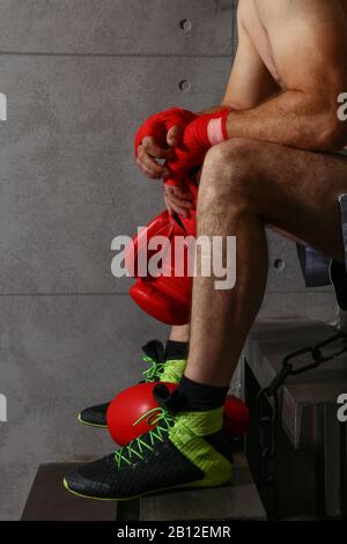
(1) Is the red boxing glove at x=168, y=281 more in the foreground than the black sock at x=193, y=397? True or false?
Solution: false
(2) Depth estimate for point x=212, y=332, please. Answer in metres. Round it. Just the number.
Solution: 1.7
(3) I need the actual distance from the neon green shoelace at x=153, y=436 to point x=270, y=219, not the on-screen one. Answer in metres. Round it. Just the number.
Solution: 0.4
(4) Determine the distance from the black and green sneaker at x=161, y=458 to the red boxing glove at x=168, y=281. Answer in metres. Round it. Just the number.
Solution: 0.4
(5) Would the red hand wrap at x=197, y=144 be more than 4 m from the camera in this shot? True or false?
Solution: false
(6) Let me know the depth of the neon green shoelace at x=153, y=436. Answer in metres. Round it. Just the number.
Solution: 1.7
